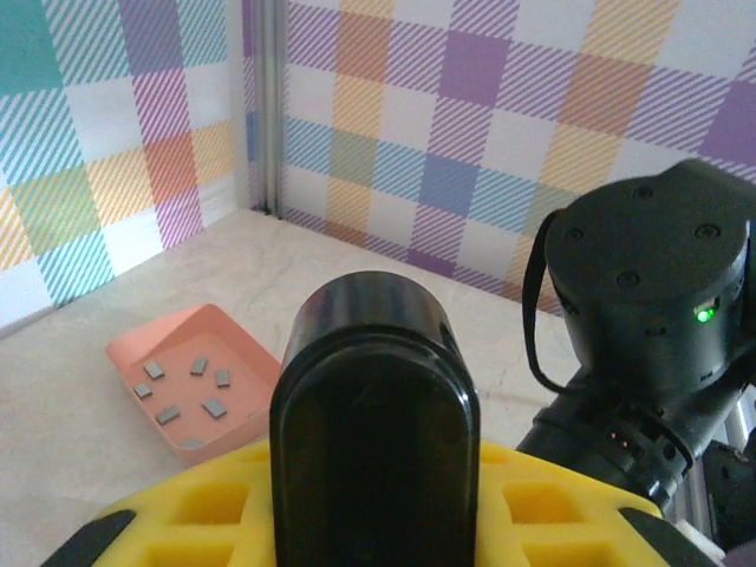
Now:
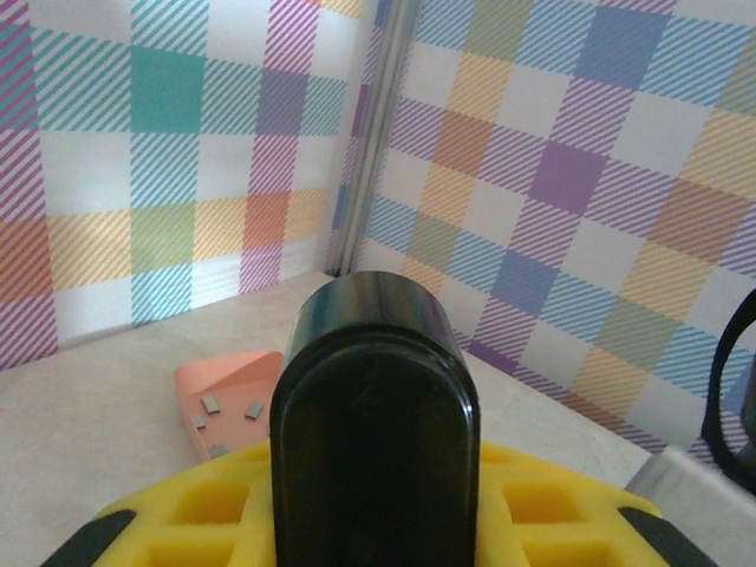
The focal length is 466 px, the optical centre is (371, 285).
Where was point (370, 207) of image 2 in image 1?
[283, 131]
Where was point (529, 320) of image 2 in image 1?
[459, 221]
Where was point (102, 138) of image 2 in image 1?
out of view
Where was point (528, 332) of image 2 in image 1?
[460, 232]
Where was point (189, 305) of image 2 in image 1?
[112, 273]
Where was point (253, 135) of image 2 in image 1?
[129, 77]
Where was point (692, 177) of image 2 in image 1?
[593, 50]
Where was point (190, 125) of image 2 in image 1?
[50, 79]
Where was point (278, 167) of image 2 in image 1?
[169, 107]
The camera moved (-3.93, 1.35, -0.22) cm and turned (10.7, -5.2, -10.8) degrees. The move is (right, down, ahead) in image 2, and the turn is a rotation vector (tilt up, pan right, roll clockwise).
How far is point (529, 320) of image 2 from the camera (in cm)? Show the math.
Same point in image 1: (459, 221)
Lens distortion: small
Without the rotation = (459, 221) rotated by (-10.7, 5.2, 10.8) degrees = (505, 329)
Parallax in x = 505 - 529 = -24 px
Pixels from centre = 505 - 371 = 134 px
Depth = (focal length * move right - pixels from centre * move ahead) / parallax = (466 * (-3.93) - 134 * (-0.22)) / (-24) = (-1831.38 - (-29.48)) / (-24) = -1801.9 / (-24) = 75.1 cm
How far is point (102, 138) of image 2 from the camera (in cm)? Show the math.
Same point in image 1: out of view, so can't triangulate
Depth ~ 48.3 cm
